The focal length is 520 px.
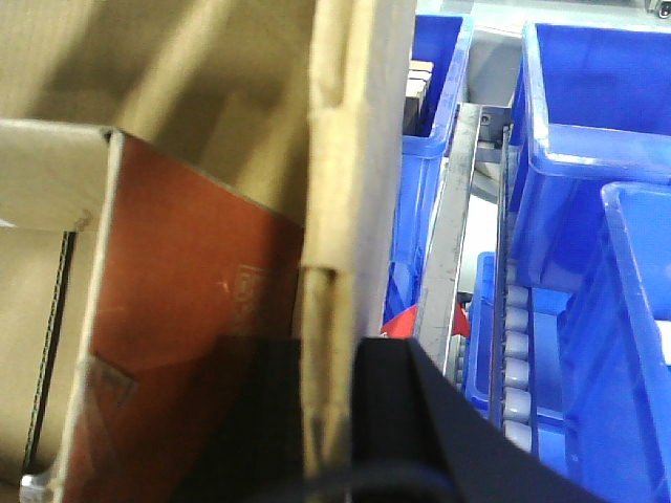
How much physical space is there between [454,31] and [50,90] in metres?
0.765

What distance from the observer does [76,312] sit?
0.266 metres

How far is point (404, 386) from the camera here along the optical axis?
3.59 inches

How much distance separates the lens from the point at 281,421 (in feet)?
0.305

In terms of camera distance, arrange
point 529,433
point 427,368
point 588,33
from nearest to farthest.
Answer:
point 427,368 < point 529,433 < point 588,33

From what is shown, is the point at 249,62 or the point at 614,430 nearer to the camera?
the point at 249,62

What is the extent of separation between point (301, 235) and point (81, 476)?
0.132 meters

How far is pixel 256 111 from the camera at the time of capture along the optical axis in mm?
280

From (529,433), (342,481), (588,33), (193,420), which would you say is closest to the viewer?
(342,481)

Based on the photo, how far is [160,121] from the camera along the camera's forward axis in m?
0.292

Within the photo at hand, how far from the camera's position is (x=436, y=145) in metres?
0.561

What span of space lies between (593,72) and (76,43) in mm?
800

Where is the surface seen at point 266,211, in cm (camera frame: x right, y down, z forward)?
(-2.2, -0.7, 16.4)

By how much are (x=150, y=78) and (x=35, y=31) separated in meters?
0.063

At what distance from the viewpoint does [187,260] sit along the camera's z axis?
0.390 ft

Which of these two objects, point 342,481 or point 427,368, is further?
point 427,368

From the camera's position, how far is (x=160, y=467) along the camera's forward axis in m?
0.109

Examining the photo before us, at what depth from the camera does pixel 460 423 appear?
77mm

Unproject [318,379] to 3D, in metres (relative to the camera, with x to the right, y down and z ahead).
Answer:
(-0.003, 0.022, 0.077)

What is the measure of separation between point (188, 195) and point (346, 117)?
0.185 feet

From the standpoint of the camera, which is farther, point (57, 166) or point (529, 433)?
point (529, 433)

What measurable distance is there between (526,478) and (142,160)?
0.086 meters

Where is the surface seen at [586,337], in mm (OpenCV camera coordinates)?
(221, 92, 462)
